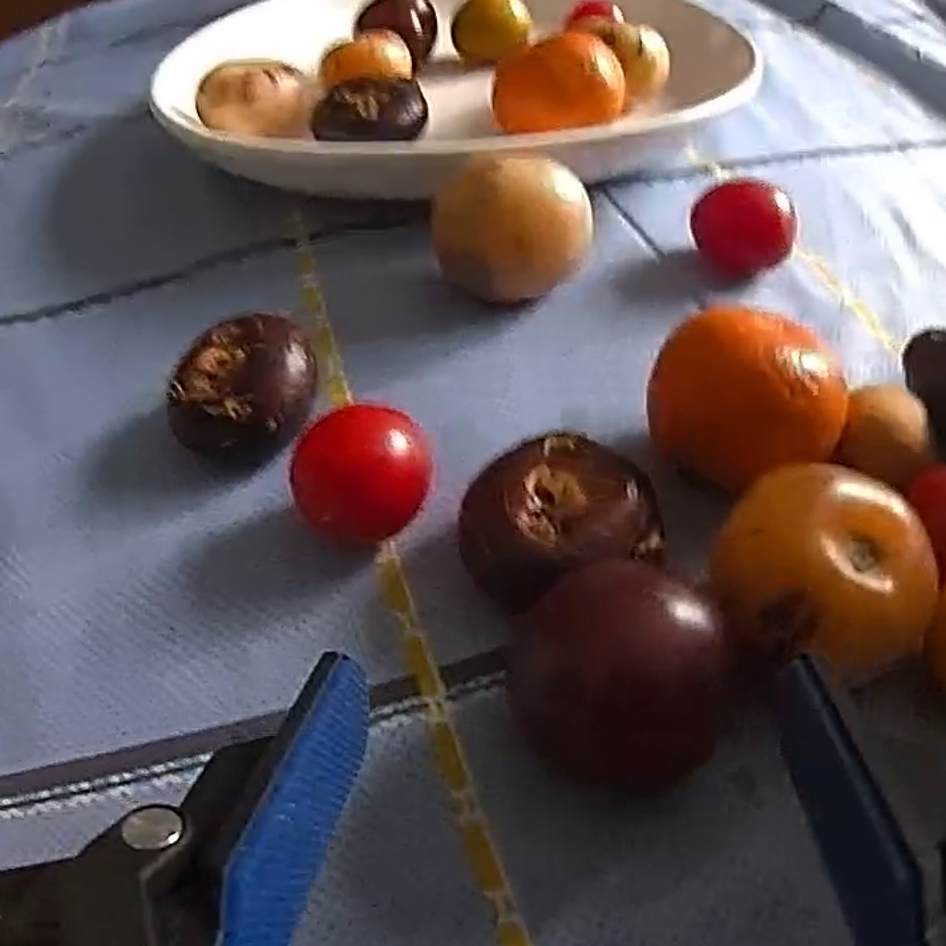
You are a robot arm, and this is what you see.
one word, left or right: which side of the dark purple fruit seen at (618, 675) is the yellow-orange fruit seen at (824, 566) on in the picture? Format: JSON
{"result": "right"}

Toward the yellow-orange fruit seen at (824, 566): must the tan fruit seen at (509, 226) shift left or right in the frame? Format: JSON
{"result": "right"}

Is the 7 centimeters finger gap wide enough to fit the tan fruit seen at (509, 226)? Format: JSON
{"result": true}

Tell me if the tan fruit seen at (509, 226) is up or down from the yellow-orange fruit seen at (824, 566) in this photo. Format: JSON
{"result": "up"}

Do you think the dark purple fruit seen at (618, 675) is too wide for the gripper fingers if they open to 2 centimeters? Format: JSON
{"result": true}

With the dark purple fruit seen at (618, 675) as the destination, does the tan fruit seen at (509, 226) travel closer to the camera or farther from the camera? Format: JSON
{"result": "closer"}

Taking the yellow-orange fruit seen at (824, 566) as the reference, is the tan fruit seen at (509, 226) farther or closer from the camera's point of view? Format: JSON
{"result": "farther"}

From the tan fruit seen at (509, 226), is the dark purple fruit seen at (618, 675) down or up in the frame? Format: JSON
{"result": "down"}

